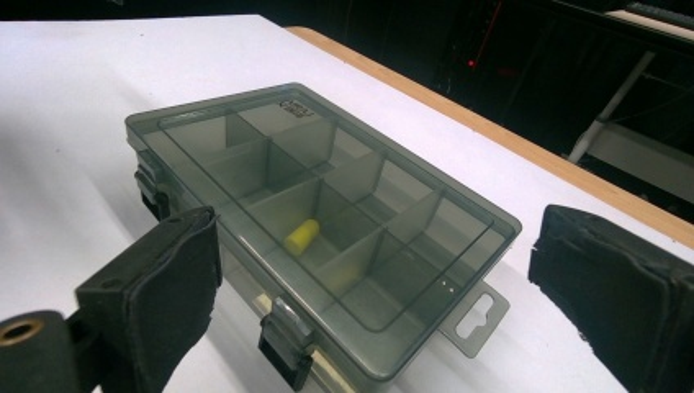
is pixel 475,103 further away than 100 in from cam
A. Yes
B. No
B
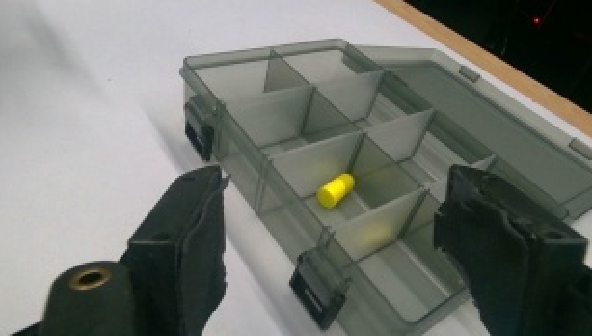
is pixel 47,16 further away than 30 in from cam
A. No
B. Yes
A
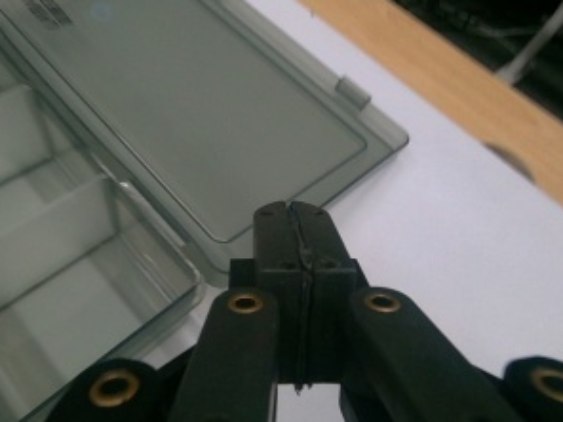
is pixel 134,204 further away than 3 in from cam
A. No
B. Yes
B
